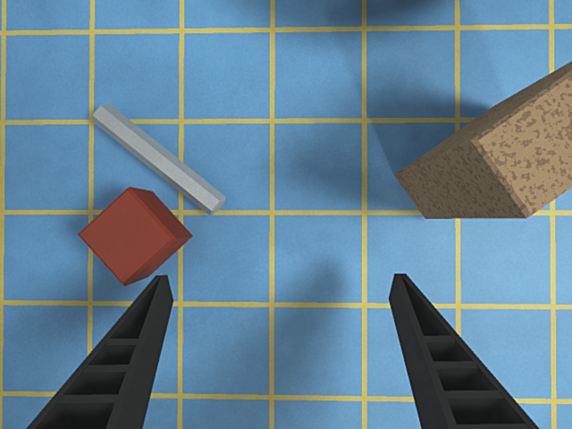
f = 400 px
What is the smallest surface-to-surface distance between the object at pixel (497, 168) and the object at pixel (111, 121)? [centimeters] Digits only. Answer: 6
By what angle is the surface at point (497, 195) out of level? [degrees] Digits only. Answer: 90
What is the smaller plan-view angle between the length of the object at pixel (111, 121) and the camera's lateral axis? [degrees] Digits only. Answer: 39
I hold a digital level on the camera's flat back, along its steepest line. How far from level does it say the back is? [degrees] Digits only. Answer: 2
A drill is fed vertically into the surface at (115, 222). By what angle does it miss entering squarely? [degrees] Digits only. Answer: 0
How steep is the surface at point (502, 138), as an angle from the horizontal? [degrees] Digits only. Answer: 0
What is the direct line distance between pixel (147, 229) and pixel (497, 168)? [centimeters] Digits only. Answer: 10
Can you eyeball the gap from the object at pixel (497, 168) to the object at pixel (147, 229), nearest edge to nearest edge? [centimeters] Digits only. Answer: 8
